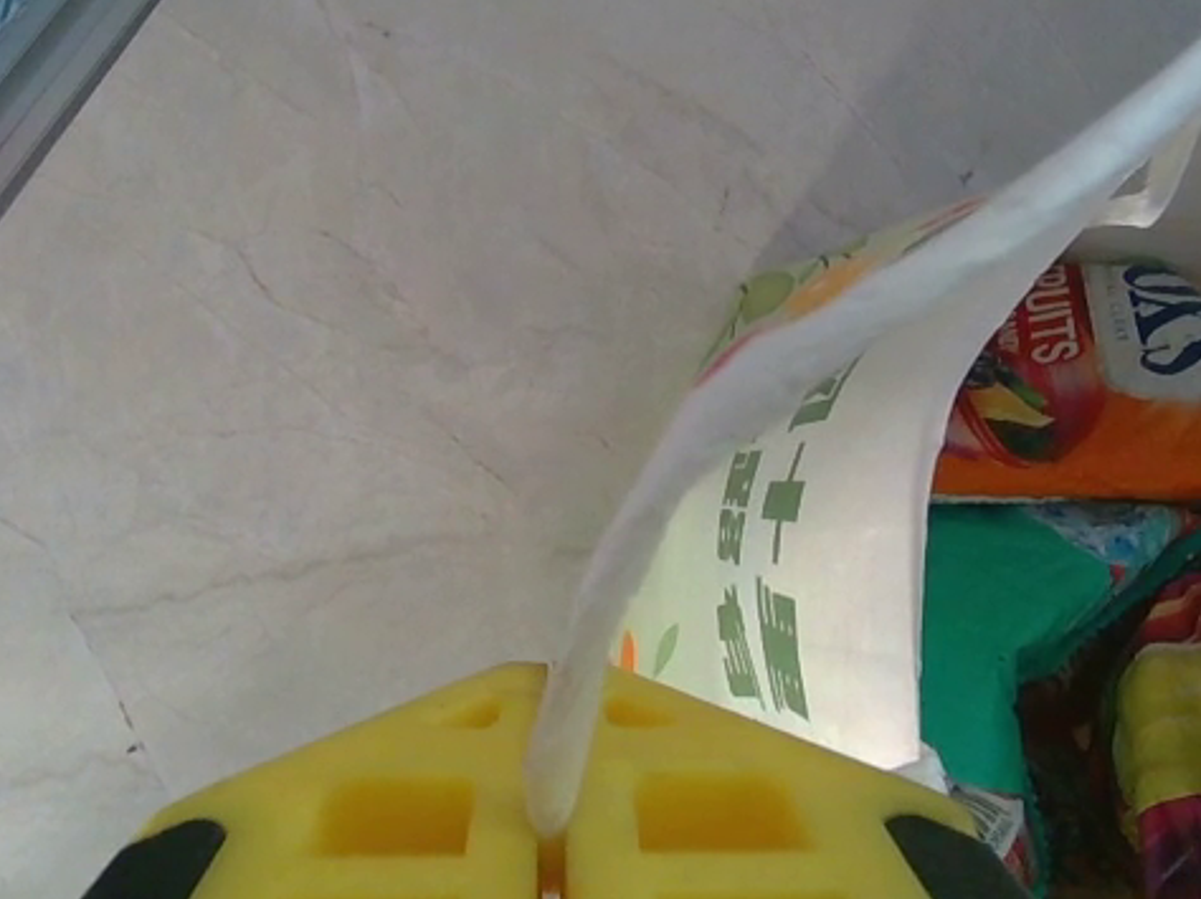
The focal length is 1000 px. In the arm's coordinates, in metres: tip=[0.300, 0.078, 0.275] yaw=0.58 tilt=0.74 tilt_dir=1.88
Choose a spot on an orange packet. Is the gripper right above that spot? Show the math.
Orange packet: pixel (1136, 393)
Spot straight below the gripper: (366, 635)
Error right in the image: about 0.155 m
Error up in the image: about 0.054 m
Image right, in the arm's axes = (cos(yaw), sin(yaw)) = (cos(0.58), sin(0.58)) = (0.836, 0.548)
Image up, in the arm's axes = (-sin(yaw), cos(yaw)) = (-0.548, 0.836)
Move = error right * image right + error up * image up = 0.155 * (0.836, 0.548) + 0.054 * (-0.548, 0.836) = (0.100, 0.130) m
Goal = tip + move = (0.300, 0.078) + (0.100, 0.130) = (0.400, 0.208) m
Distance to move = sqrt(0.100^2 + 0.130^2) = 0.164 m
Lined up (within 0.02 m)? 0.164 >= 0.02, so no
